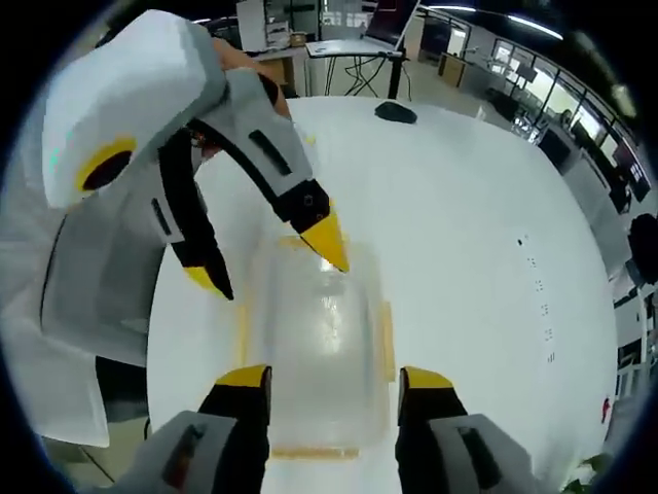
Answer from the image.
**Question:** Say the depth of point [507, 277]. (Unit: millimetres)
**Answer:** Depth: 244 millimetres.

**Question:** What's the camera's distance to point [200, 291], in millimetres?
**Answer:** The depth is 240 millimetres.

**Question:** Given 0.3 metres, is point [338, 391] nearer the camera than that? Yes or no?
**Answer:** Yes.

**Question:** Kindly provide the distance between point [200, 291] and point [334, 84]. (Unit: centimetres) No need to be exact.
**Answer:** Somewhere around 188 centimetres.

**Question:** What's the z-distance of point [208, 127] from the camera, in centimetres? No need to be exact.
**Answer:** 7 centimetres from the camera.

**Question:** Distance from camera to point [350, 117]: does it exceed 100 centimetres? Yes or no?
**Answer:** No.

